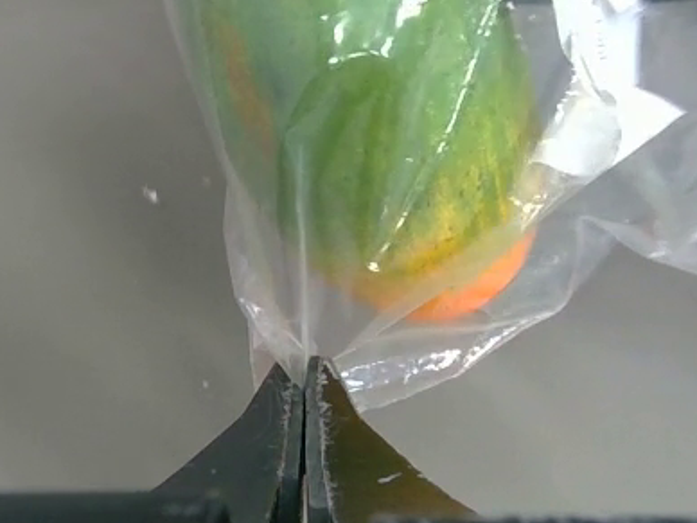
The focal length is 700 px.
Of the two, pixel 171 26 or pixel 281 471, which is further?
pixel 171 26

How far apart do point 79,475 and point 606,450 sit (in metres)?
0.174

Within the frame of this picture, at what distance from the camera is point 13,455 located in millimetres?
189

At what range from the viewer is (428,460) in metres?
0.225

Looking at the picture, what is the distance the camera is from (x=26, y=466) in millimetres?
189

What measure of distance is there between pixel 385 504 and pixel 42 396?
0.154 m

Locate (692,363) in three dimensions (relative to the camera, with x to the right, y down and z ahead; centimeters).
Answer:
(13.1, 3.9, 27.5)

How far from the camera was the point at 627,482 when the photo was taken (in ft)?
0.798

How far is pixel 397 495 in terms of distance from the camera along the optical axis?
0.265 feet

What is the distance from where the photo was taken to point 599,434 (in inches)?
9.79

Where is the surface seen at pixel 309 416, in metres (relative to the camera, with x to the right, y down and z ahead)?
(-0.006, 0.025, 0.111)

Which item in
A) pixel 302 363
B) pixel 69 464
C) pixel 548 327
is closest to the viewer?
pixel 302 363

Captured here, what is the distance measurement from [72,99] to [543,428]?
0.203 m

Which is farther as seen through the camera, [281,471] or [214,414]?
[214,414]

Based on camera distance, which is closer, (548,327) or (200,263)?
(200,263)

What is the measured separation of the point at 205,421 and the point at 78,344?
4.6cm

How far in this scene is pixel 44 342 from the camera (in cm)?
20.6

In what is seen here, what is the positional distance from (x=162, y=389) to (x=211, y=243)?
0.054 m

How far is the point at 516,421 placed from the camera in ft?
0.792

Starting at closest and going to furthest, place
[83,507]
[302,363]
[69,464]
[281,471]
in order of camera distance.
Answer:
[83,507] → [281,471] → [302,363] → [69,464]

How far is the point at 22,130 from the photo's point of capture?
0.777 feet

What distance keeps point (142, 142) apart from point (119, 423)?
10.2 cm

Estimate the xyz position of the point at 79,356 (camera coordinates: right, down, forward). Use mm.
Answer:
(-82, 29, 208)
